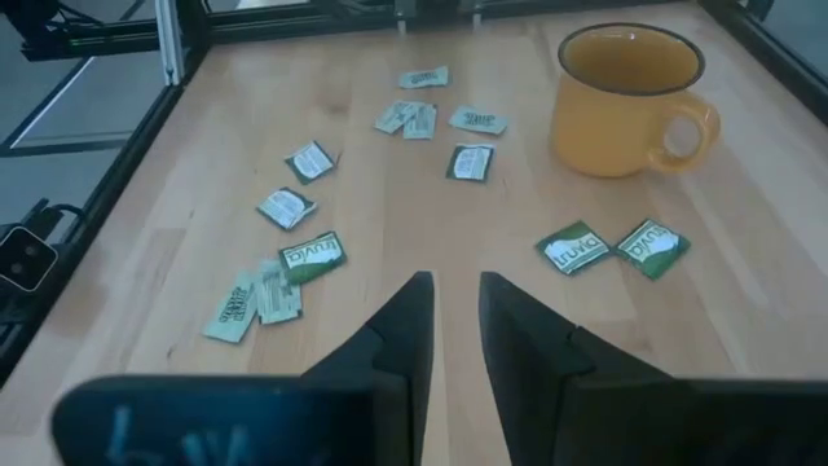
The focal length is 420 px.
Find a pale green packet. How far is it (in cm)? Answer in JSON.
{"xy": [573, 247], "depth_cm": 33.6}
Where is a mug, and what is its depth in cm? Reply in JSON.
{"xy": [634, 65], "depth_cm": 37.8}
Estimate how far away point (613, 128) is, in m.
0.344
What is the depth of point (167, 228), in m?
0.391
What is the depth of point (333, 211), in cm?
39.0
